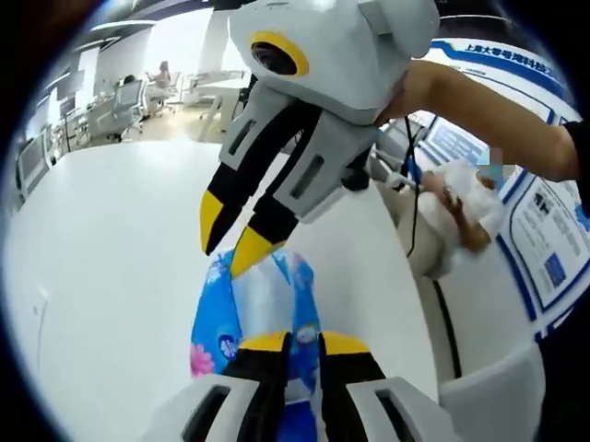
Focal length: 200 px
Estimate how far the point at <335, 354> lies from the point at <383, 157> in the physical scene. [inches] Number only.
54.1
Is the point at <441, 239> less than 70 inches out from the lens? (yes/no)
yes
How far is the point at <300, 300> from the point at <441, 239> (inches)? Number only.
33.3
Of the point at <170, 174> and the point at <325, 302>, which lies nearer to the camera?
point at <325, 302>
